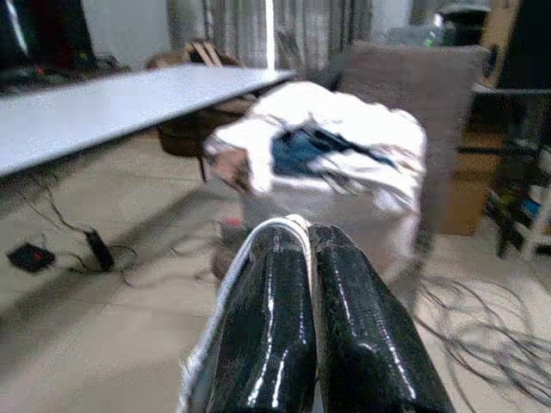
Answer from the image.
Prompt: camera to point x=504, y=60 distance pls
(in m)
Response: 1.000 meters

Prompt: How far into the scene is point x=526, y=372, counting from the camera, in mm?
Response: 915 millimeters

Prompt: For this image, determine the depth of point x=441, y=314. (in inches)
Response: 42.8 inches

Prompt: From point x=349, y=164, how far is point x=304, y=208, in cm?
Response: 10.9 centimeters

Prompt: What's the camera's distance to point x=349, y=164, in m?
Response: 0.539 meters

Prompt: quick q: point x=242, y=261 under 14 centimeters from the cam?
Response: yes

